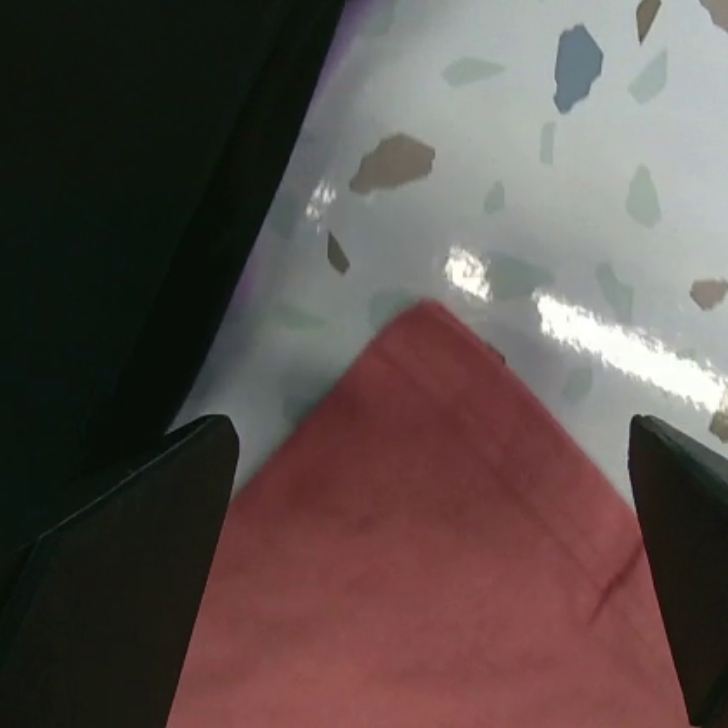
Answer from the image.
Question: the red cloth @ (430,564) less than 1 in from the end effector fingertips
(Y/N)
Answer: N

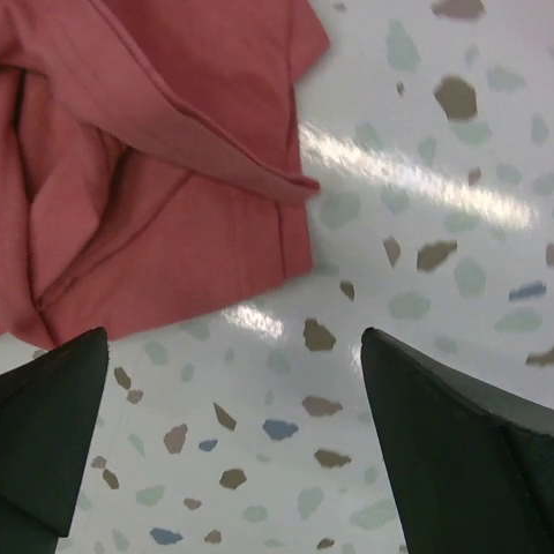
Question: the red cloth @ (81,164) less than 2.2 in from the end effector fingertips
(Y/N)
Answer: N

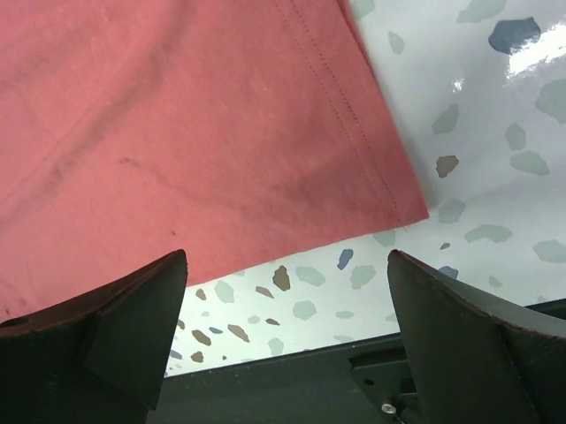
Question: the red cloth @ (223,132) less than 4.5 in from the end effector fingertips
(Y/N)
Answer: Y

